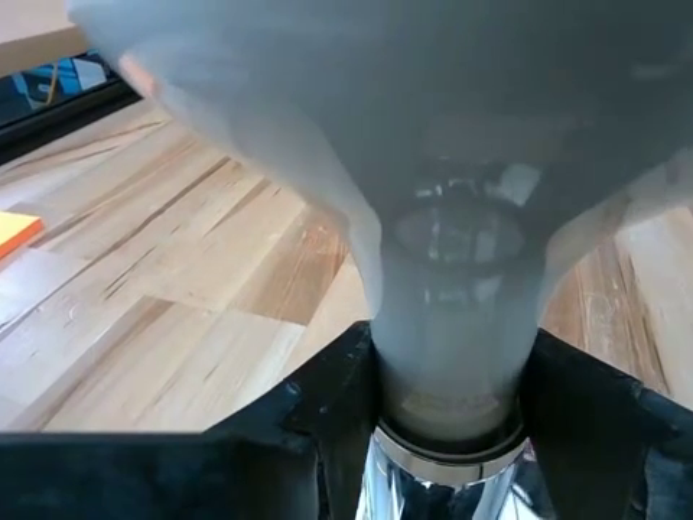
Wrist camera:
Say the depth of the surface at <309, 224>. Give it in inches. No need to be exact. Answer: 11in
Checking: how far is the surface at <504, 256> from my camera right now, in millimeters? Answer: 60mm
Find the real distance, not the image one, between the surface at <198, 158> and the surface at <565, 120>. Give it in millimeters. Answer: 320mm
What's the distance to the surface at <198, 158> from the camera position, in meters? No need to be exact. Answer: 0.34m
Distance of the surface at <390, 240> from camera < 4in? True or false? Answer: True
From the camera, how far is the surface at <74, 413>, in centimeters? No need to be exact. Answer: 18cm
